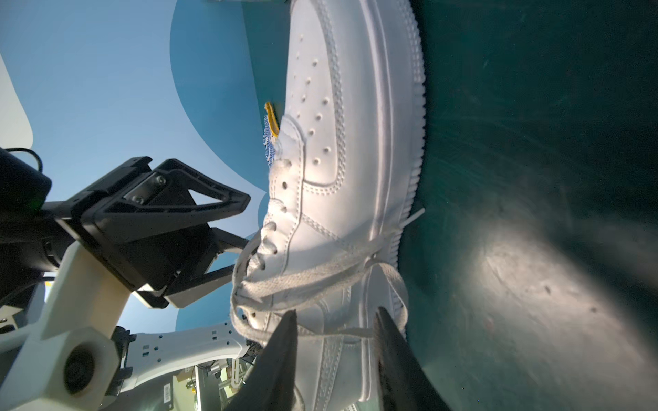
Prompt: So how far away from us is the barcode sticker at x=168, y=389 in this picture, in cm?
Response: 93.4 cm.

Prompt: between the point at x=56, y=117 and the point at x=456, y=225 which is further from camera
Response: The point at x=56, y=117.

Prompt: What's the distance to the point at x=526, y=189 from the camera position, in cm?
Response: 8.2 cm.

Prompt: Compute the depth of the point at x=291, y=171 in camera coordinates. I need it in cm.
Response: 11.2 cm.

